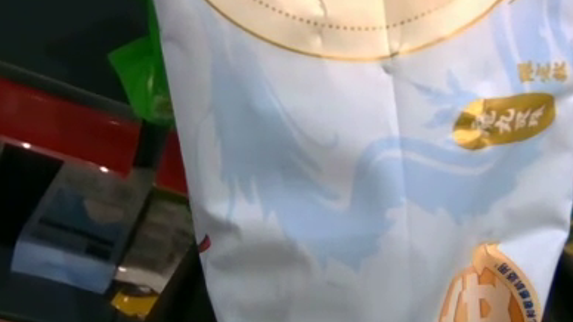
Please give distance of point (x=126, y=30) from point (x=87, y=275). In centimeters, please.
=> Approximately 39.1 cm.
From the camera's viewpoint, is point (x=87, y=275) closer in than point (x=126, y=30)? Return a boolean.
=> False
which of point (x=5, y=50) and point (x=67, y=309) does the camera see from farther away
=> Point (x=67, y=309).
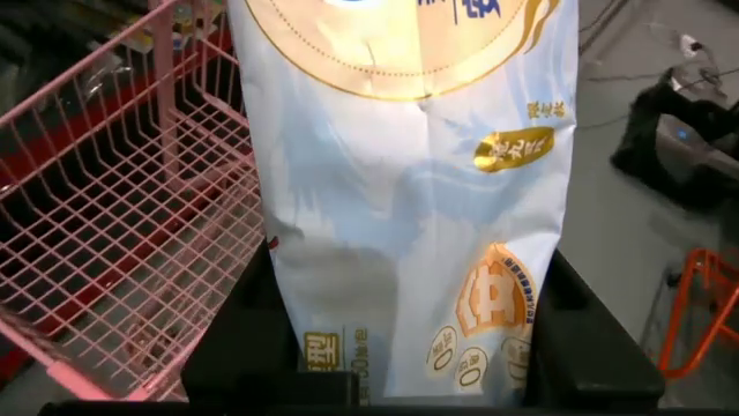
Please give distance of point (x=77, y=38) from point (x=597, y=96). In centimeters, please.
=> Approximately 198.5 cm.
From the camera's viewpoint, is point (x=77, y=38) closer in than point (x=730, y=150)? Return a boolean.
=> True
which of point (x=700, y=153) and point (x=64, y=21) does the camera see from farther away
=> Point (x=700, y=153).
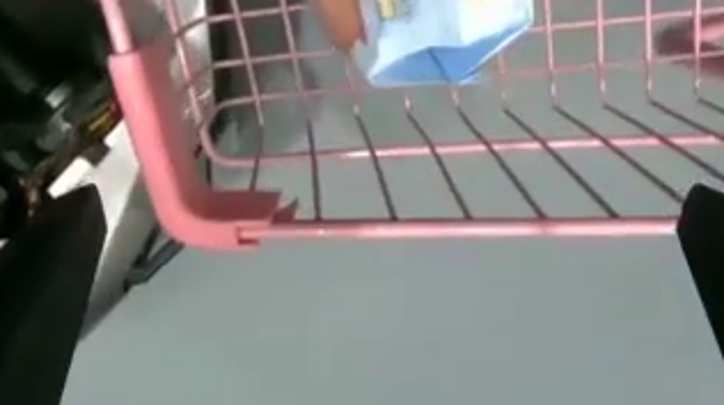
Please give distance of point (x=539, y=296) from point (x=237, y=287). In centimeters, please.
=> Approximately 39.7 cm.
From the camera's viewpoint, is point (x=127, y=250) closer in than point (x=447, y=367)? Return a boolean.
=> True
which of point (x=237, y=287) and point (x=19, y=60) does the camera see from farther away
=> Point (x=237, y=287).
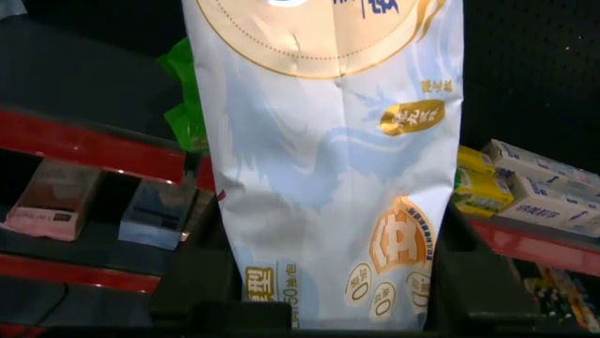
Please give distance of point (x=147, y=69) from point (x=55, y=129). In centimeters, please.
=> Approximately 12.8 cm.
From the camera's viewpoint, is point (x=74, y=97) closer in than point (x=154, y=231)? Return a boolean.
=> True
which of point (x=147, y=69) and point (x=46, y=240) does the camera see from farther away
=> Point (x=46, y=240).
